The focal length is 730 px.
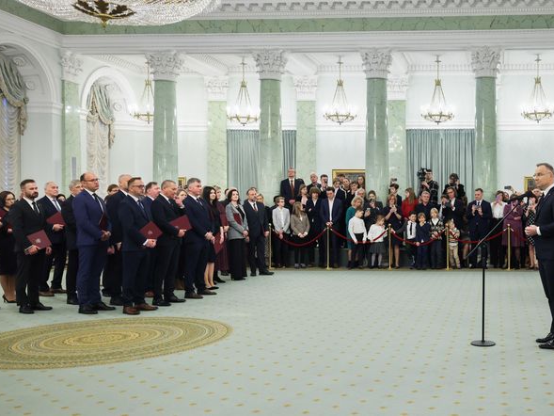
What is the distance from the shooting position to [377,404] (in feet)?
18.4

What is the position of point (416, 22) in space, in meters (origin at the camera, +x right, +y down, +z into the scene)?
(3.46, -4.61, 17.99)

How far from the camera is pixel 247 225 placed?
14.8 m

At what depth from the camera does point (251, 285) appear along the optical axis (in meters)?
13.3

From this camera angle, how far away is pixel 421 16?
58.9 feet

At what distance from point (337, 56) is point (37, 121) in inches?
356

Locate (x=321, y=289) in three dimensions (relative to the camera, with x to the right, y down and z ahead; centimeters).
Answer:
(78, 143, 1276)

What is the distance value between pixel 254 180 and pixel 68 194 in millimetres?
7863

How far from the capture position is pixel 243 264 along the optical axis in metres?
14.3

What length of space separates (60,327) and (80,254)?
1.34 metres

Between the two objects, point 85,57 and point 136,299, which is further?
point 85,57

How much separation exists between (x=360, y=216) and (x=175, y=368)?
10088mm

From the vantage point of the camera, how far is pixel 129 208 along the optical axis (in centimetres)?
996

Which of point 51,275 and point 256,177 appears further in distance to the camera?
point 256,177

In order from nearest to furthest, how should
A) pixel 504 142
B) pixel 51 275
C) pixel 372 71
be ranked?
1. pixel 51 275
2. pixel 372 71
3. pixel 504 142

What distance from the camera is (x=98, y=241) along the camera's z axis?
10126 millimetres

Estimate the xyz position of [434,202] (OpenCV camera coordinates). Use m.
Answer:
(3.85, -0.13, 17.73)

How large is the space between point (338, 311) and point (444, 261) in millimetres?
7219

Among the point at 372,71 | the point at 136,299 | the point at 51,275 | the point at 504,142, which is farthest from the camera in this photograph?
the point at 504,142

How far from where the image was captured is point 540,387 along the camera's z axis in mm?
6065

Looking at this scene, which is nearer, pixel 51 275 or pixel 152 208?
pixel 152 208

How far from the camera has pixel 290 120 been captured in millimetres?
25246

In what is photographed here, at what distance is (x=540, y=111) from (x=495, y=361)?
16995 millimetres
